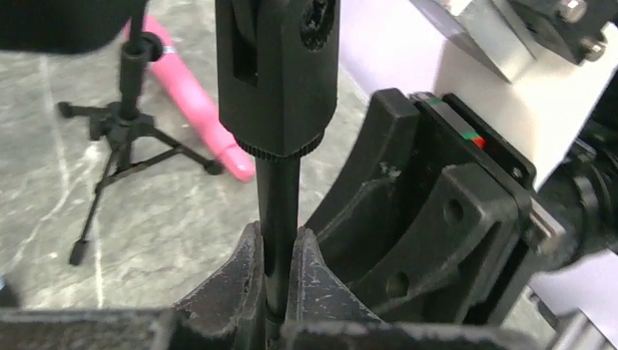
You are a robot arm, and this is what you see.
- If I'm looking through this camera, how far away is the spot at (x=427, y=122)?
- 15.5 cm
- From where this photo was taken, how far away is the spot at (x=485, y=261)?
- 13.3 cm
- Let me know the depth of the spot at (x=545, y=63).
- 12.7 cm
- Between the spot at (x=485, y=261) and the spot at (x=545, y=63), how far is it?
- 6.2 cm
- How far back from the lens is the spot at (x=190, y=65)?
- 53.8 cm
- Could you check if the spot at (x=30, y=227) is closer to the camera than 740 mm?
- yes
